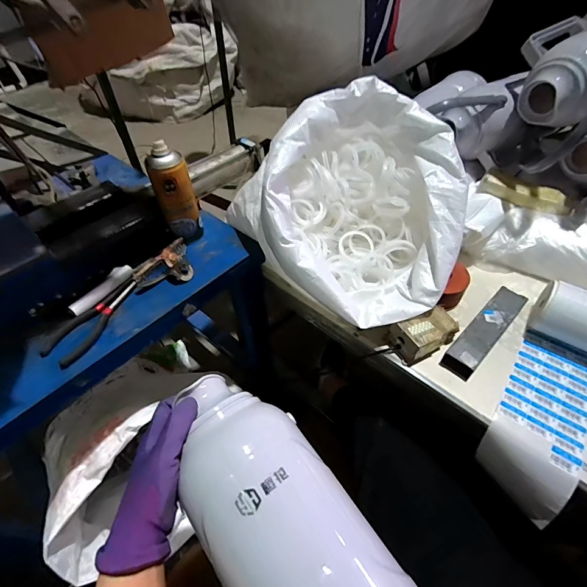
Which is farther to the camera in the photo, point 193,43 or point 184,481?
point 193,43

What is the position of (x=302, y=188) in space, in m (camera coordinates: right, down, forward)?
(0.017, -0.184, 0.596)

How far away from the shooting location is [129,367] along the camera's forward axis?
0.932 m

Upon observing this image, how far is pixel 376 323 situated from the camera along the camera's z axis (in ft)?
1.749

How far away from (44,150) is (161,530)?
217.4 cm

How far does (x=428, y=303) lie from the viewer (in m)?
0.545

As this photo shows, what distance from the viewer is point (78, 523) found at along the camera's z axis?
67.2 cm

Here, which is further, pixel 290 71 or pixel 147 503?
pixel 290 71

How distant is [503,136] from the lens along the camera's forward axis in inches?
27.67

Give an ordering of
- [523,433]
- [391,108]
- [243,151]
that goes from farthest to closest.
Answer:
[243,151] > [391,108] > [523,433]

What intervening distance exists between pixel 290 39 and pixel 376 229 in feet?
1.688

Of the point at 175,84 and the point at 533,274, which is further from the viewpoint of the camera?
the point at 175,84

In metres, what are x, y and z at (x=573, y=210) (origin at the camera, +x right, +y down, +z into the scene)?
(0.558, -0.164, 0.679)

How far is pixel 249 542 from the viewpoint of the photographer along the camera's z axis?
318mm

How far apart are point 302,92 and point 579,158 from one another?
2.358 feet

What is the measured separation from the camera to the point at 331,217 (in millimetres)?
642

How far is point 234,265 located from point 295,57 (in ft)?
1.978

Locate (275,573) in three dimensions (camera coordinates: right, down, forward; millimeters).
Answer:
(-16, 253, 308)

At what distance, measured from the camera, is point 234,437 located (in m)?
0.375

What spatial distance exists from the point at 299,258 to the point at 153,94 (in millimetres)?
2564

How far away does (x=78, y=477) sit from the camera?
578mm

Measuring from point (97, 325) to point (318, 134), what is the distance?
0.483 meters

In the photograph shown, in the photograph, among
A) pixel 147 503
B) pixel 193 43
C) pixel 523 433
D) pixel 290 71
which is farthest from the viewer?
pixel 193 43
